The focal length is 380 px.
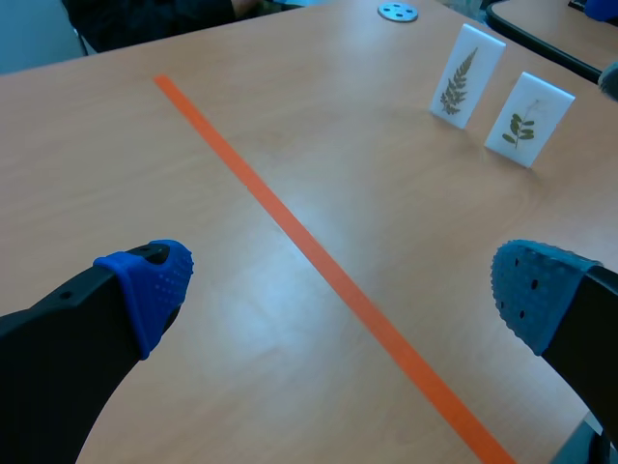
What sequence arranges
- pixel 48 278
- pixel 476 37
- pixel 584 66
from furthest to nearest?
1. pixel 584 66
2. pixel 476 37
3. pixel 48 278

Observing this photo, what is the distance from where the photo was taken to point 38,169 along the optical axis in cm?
39.6

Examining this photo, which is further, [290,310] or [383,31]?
[383,31]

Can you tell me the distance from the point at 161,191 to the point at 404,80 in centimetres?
38.7

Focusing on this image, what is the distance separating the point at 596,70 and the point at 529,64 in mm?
104

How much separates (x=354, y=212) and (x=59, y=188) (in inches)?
11.94

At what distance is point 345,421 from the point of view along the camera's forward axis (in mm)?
276

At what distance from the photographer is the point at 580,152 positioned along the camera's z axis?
1.630 feet

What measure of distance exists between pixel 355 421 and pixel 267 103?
39.3 centimetres

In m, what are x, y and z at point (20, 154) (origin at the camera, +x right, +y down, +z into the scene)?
(-0.315, -0.093, 0.407)

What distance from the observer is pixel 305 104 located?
504mm

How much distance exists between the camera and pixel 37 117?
1.457ft

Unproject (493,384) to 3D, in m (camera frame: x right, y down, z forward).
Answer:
(0.146, 0.116, 0.302)

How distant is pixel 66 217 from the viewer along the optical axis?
1.187 ft

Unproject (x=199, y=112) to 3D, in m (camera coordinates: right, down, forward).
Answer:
(-0.141, -0.160, 0.474)

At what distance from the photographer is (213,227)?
370mm

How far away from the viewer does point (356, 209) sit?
0.401 m

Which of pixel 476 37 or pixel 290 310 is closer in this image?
pixel 290 310

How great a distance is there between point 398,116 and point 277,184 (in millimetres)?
207

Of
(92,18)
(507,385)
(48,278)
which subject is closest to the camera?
(507,385)

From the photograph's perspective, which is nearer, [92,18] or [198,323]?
[198,323]

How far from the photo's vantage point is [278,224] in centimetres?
37.9

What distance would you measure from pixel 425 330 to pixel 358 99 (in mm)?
338
